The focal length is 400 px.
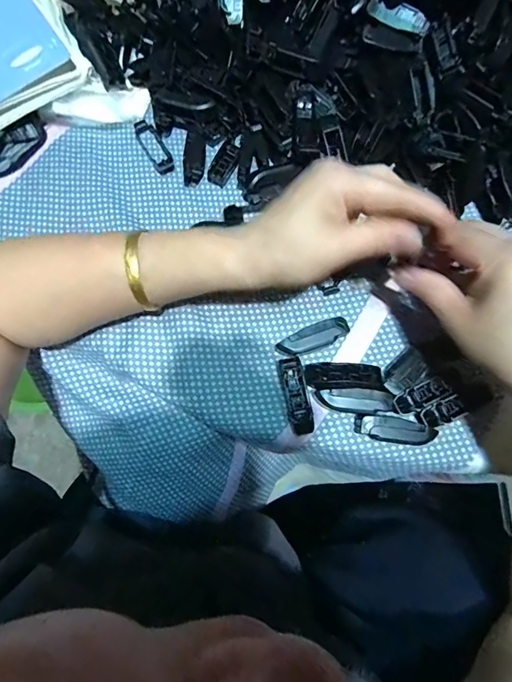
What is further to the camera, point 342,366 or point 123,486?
point 123,486

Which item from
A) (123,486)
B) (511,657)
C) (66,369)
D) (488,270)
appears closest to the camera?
(488,270)

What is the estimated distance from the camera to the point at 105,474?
0.375 m

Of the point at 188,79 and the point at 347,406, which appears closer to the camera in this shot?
the point at 347,406

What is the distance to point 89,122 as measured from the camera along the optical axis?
1.157ft

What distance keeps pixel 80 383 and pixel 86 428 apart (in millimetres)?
44

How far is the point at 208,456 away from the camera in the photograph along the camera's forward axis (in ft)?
1.248

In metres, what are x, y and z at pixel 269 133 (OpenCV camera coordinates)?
(0.011, -0.172, 0.332)

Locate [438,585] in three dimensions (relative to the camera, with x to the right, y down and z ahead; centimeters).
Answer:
(15.2, 20.3, 33.3)

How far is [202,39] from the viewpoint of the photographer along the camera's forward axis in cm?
33.0

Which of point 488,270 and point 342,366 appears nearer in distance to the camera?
point 488,270

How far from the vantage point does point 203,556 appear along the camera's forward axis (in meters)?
0.390

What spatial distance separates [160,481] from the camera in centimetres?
38.4

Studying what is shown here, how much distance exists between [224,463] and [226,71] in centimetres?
34.5

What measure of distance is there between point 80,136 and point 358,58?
246 mm

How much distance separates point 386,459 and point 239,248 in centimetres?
18.8

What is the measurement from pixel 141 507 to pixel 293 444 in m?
0.182

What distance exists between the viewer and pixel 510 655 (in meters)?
0.253

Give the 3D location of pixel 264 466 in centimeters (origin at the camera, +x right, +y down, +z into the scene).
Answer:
(0.9, 13.2, 42.0)

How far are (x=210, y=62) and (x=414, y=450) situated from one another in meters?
0.353

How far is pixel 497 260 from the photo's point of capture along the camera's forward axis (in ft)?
0.720

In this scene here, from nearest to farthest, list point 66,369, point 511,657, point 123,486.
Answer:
point 511,657
point 66,369
point 123,486

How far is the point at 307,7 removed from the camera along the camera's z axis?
313 millimetres
